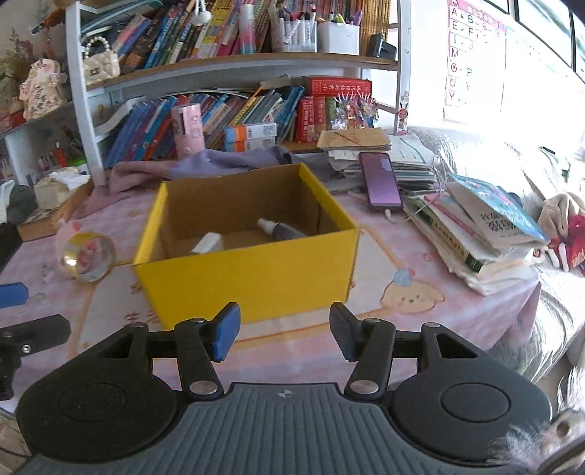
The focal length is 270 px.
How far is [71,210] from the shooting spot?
0.596 metres

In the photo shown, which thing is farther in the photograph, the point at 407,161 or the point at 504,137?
the point at 504,137

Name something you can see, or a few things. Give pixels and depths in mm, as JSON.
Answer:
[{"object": "purple phone", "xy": [382, 181], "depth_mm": 565}, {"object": "white block", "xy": [207, 244], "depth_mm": 398}, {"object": "dark spray bottle", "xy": [280, 230], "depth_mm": 446}, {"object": "white bookshelf", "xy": [234, 66], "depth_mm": 680}, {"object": "yellow cardboard box", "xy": [249, 278], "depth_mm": 288}, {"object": "purple cloth", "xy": [205, 166], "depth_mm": 652}]

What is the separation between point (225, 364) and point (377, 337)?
0.825 ft

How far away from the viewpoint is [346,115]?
749 millimetres

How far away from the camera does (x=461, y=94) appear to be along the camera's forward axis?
0.995 metres

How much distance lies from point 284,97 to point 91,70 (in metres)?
0.599

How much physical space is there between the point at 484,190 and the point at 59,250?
830 mm

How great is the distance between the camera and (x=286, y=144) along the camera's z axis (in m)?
0.818

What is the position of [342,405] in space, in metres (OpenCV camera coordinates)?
(0.012, 0.034, 0.049)

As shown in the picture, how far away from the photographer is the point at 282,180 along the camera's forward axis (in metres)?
0.463

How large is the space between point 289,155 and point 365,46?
1.420ft

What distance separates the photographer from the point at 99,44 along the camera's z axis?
0.479 metres

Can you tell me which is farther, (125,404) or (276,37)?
(276,37)

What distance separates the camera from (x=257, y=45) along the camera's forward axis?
2.076 feet

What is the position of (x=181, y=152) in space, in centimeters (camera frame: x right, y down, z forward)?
(-29.1, -25.9, 70.8)

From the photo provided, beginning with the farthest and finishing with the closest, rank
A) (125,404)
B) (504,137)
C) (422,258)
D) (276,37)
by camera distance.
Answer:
1. (504,137)
2. (276,37)
3. (422,258)
4. (125,404)

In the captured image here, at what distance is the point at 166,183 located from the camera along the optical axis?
41.5cm
